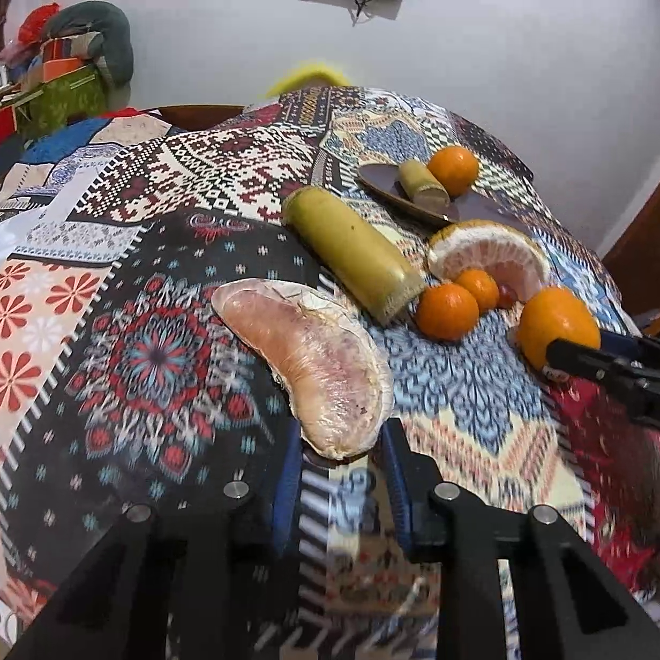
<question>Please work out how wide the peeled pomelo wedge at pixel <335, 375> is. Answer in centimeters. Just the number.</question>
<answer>4.3</answer>
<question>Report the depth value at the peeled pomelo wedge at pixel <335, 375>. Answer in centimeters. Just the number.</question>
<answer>13.3</answer>
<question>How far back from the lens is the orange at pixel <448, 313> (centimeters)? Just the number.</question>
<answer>17.4</answer>
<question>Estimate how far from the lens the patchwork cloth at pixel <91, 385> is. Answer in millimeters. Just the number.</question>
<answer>120</answer>
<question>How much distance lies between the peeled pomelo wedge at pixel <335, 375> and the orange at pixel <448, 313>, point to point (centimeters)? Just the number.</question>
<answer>7.9</answer>
